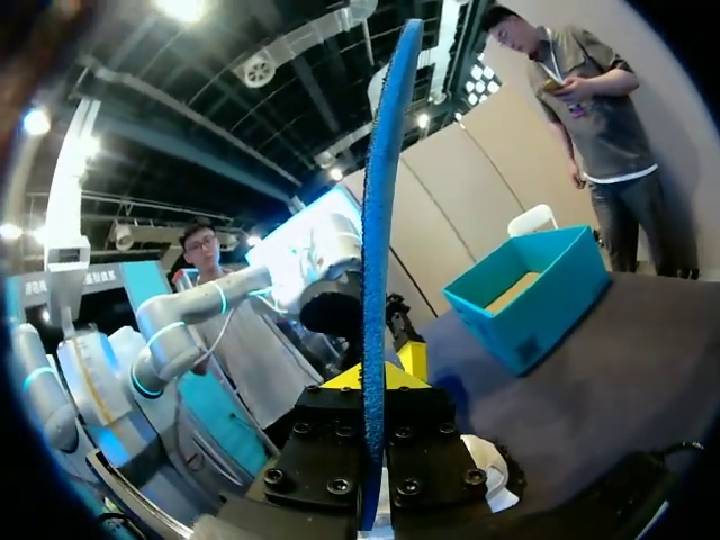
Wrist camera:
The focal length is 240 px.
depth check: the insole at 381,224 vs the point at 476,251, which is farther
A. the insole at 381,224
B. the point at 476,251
B. the point at 476,251
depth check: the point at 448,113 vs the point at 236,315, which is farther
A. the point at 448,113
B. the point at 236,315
A. the point at 448,113
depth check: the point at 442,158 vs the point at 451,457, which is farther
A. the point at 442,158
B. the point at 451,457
A. the point at 442,158
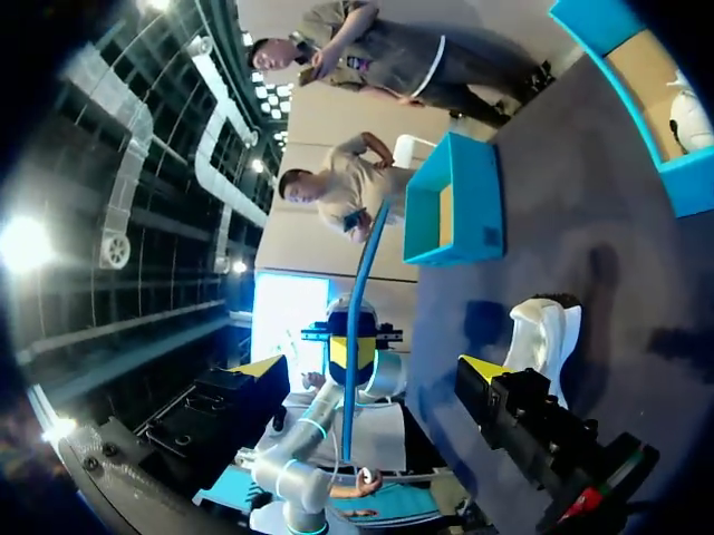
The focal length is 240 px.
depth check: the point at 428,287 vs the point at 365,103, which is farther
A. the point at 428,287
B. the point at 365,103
B. the point at 365,103
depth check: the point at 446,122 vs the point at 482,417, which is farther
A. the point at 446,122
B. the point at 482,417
A. the point at 446,122
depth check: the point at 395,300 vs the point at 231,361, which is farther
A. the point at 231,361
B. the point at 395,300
A. the point at 231,361
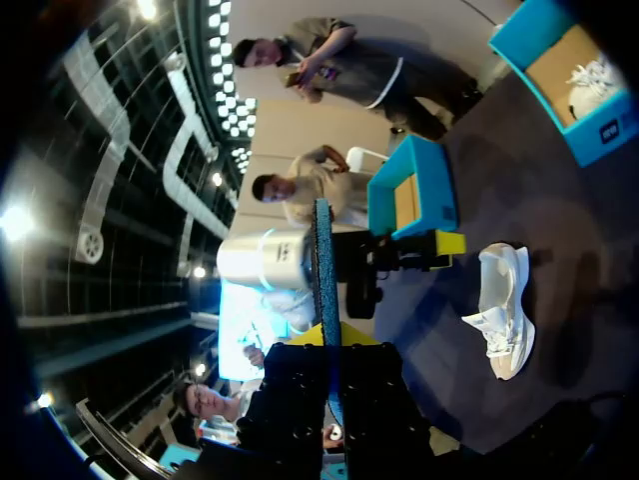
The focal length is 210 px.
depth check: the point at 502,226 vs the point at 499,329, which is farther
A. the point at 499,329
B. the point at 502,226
B. the point at 502,226
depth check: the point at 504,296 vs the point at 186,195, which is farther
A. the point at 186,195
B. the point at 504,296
A. the point at 186,195
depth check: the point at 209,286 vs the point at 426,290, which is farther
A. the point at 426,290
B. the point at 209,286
B. the point at 209,286
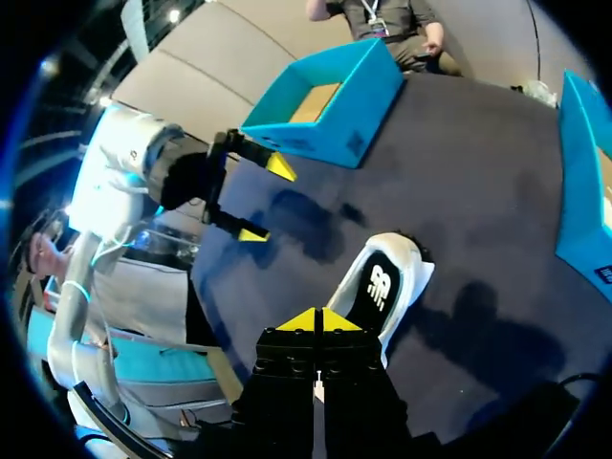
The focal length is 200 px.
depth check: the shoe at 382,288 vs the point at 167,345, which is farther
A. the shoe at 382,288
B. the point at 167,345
B. the point at 167,345
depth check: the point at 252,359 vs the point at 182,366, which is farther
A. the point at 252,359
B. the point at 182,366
B. the point at 182,366
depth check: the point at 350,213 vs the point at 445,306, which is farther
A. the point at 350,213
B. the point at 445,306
A. the point at 350,213
